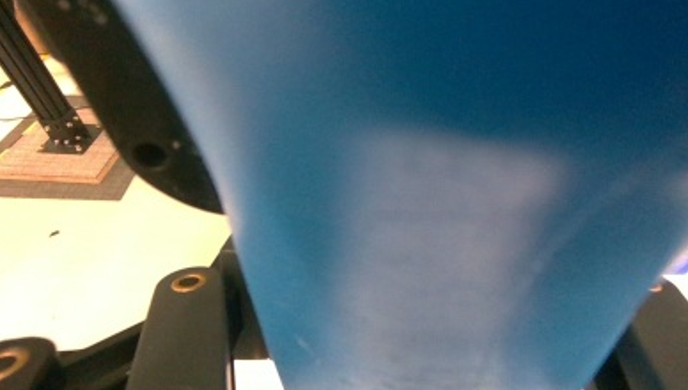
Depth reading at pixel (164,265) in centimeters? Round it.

Maybe 114 centimeters.

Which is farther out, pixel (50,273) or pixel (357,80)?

Looks like pixel (50,273).

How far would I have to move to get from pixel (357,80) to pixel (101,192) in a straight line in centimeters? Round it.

Roughly 159 centimeters in a straight line.

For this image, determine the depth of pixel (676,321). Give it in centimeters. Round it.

Maybe 6 centimeters.

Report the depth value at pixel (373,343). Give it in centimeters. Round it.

Somewhere near 7 centimeters.

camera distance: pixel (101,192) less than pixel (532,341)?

No

